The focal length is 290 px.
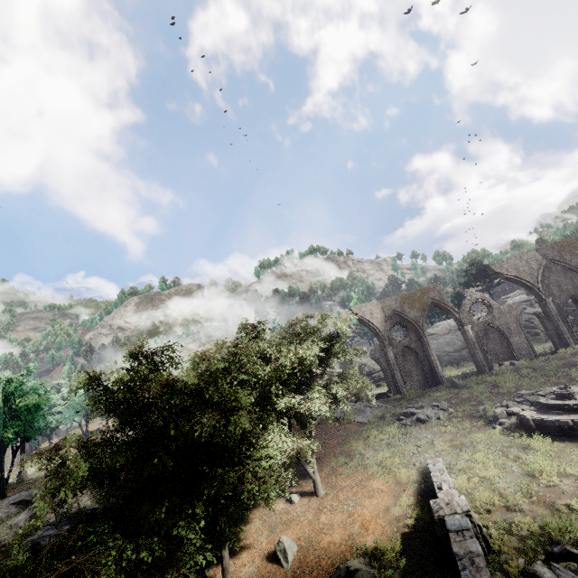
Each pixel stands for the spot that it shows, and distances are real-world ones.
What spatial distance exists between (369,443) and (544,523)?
1043cm

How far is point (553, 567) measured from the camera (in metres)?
8.44

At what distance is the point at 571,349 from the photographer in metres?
25.9

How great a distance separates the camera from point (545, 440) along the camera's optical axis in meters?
14.8

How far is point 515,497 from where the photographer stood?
1209 cm

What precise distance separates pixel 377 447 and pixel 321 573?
30.4 feet

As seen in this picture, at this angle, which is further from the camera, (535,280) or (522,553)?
(535,280)

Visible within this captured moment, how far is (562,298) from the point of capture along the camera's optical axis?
27828 mm

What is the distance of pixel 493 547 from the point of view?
10031mm

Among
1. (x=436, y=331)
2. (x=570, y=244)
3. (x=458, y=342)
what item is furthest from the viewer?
(x=436, y=331)

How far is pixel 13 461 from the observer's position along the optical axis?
26.5 meters

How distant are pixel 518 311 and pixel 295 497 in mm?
27085

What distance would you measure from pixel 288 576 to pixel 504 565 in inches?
301

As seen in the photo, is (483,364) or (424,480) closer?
(424,480)

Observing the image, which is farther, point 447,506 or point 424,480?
point 424,480

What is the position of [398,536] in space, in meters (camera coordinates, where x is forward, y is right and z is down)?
(11.85, 4.50, 10.13)

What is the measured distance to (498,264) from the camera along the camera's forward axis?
2977 cm

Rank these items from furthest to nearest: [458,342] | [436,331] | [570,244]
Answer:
[436,331] > [458,342] > [570,244]

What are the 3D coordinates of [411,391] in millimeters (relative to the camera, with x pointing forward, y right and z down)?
(27297, 11559, 9682)

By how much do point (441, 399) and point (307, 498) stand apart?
48.2ft

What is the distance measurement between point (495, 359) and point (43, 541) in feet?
109

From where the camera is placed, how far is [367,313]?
3092cm

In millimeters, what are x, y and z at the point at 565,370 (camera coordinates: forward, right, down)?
(22141, 21207, 6262)
